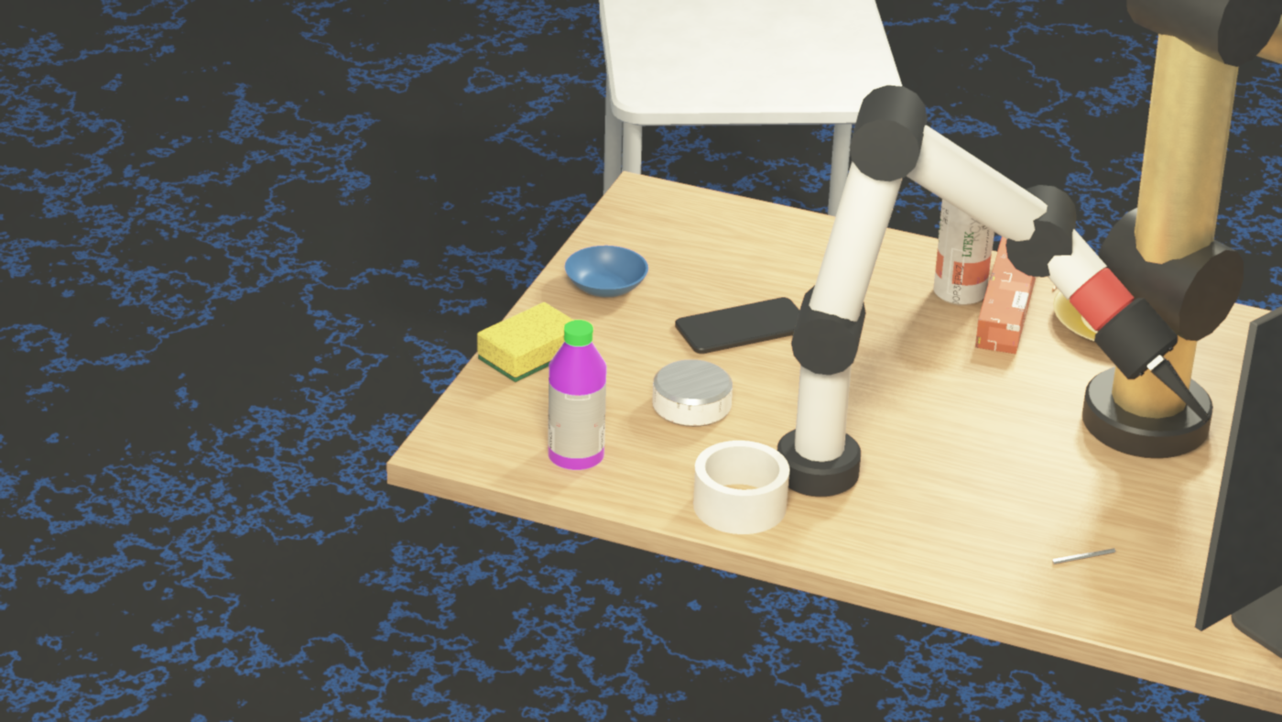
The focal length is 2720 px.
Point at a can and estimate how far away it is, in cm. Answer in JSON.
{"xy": [692, 393], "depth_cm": 287.8}
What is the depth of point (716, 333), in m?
3.03
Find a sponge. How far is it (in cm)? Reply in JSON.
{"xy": [523, 342], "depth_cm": 295.2}
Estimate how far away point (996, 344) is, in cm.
302.2
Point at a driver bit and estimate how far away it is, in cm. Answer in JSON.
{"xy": [1083, 556], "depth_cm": 271.2}
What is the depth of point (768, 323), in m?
3.05
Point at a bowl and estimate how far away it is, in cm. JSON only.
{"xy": [606, 270], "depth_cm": 313.7}
